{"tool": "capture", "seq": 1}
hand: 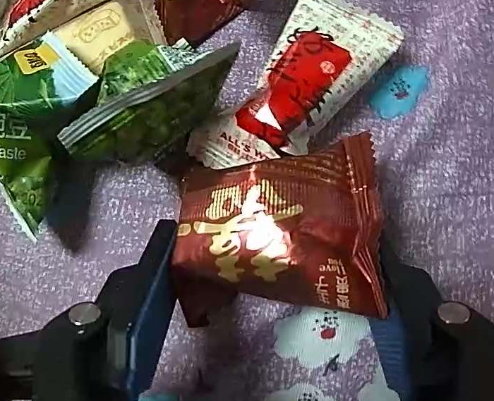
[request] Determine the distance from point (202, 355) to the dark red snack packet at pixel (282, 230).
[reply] about 5.3 centimetres
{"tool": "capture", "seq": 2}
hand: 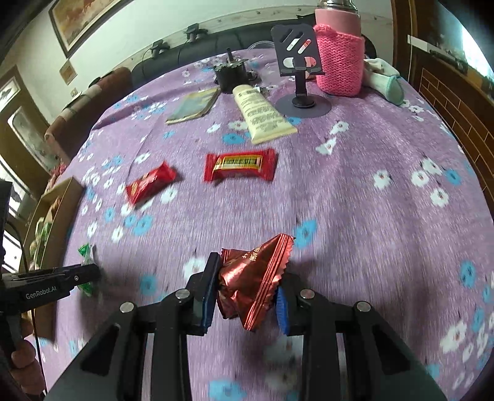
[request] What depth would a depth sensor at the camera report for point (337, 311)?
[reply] about 6.6 centimetres
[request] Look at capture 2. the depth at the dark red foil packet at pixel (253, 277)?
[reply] about 9.0 centimetres
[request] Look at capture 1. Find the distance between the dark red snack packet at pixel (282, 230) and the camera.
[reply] about 9.5 centimetres
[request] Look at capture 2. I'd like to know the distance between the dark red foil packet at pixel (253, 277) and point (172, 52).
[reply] about 156.3 centimetres
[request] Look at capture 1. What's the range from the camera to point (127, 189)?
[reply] about 14.0 centimetres
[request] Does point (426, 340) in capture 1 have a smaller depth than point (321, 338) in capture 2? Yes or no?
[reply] no
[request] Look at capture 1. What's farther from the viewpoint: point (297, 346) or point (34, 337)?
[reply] point (297, 346)
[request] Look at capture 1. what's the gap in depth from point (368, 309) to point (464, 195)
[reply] about 3.4 centimetres
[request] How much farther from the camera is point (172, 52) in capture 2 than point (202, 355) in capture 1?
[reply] 84.2 centimetres
